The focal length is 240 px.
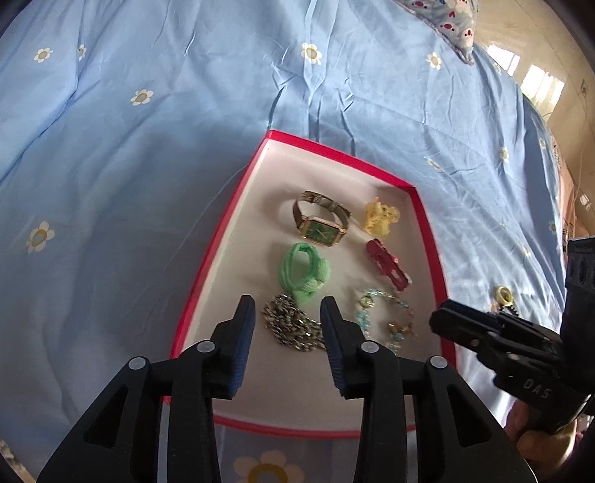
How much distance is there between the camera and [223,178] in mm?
235

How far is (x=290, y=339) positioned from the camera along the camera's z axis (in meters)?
0.151

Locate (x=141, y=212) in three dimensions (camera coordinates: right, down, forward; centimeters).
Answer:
(-14.9, -2.8, 18.8)

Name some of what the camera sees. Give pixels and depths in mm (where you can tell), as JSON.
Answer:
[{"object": "grey metal curb chain", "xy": [292, 328]}, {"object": "blue floral bedsheet", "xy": [146, 164], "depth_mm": 226}]

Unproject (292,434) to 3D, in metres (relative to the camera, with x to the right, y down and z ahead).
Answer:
(-0.001, 0.105, 0.096)

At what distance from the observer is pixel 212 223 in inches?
7.61

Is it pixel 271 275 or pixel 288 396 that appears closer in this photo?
pixel 288 396

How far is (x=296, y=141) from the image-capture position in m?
0.267

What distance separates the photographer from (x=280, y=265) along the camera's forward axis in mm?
183

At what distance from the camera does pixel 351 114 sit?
39.6 centimetres

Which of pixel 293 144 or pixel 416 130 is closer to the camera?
pixel 293 144

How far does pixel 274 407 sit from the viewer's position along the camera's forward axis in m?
0.120

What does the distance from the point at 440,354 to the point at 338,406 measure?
107 millimetres

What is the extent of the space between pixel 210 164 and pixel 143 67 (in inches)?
13.02

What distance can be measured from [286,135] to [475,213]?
36.3cm

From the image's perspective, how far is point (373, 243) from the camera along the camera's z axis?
0.706ft

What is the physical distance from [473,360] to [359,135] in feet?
1.227

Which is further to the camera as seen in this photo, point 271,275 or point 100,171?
point 100,171
